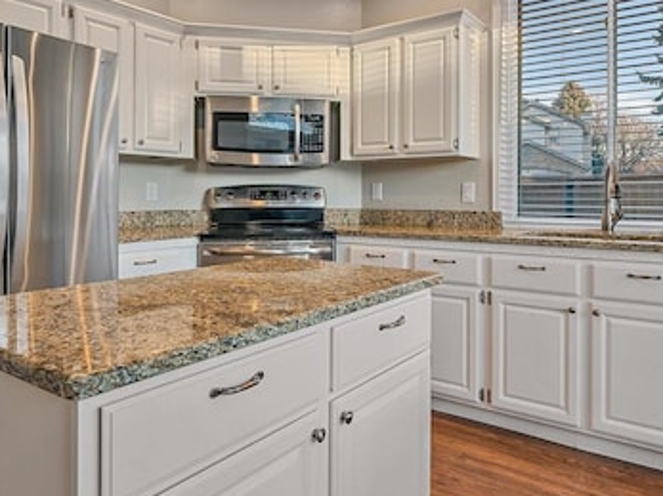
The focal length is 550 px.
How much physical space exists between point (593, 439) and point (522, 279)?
782 mm

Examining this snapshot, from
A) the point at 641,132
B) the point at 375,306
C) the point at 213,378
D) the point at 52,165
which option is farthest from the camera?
the point at 641,132

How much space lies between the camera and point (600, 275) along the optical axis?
7.80ft

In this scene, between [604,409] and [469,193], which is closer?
[604,409]

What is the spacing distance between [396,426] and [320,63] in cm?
272

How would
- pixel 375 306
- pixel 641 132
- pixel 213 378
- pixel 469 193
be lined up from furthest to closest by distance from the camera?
pixel 469 193 → pixel 641 132 → pixel 375 306 → pixel 213 378

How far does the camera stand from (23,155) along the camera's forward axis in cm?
215

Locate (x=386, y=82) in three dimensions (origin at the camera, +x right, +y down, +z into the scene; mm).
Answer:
(370, -1088, 3519)

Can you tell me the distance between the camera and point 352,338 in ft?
4.57

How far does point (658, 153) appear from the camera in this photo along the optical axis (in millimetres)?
2837

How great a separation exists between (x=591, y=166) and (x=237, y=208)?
2286 mm

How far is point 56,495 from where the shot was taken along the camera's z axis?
2.97 feet

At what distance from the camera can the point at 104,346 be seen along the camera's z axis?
3.22 ft

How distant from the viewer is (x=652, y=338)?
2.27 meters

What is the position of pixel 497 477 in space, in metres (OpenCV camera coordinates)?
(0.70, 0.95, 2.35)

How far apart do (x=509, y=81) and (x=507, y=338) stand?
164cm

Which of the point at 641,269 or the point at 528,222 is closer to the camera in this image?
the point at 641,269

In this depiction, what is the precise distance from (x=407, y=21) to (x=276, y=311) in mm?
2680

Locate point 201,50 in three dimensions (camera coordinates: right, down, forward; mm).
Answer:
(-830, -1285, 3545)

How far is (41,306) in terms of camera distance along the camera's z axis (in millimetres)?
1310

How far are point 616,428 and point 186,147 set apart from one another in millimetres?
2847

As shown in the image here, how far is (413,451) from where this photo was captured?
168cm

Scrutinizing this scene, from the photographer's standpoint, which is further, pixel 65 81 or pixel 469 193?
pixel 469 193
